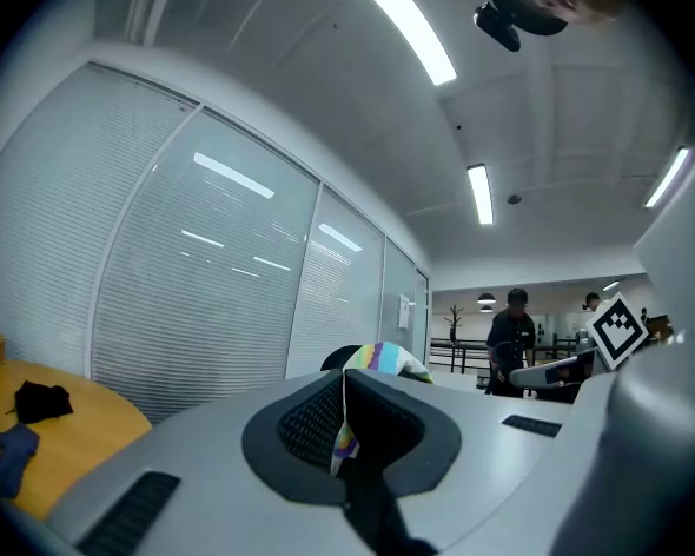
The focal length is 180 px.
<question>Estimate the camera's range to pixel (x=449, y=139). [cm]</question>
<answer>179.2 cm</answer>
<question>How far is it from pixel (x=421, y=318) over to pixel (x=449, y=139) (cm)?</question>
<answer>279.0 cm</answer>
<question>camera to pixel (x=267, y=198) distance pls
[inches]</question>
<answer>40.9 in</answer>
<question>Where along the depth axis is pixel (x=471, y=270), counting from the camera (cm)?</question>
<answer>317.5 cm</answer>
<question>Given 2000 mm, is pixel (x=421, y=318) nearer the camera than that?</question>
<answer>nope</answer>
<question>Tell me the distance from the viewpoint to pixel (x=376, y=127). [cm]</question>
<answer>182.0 cm</answer>
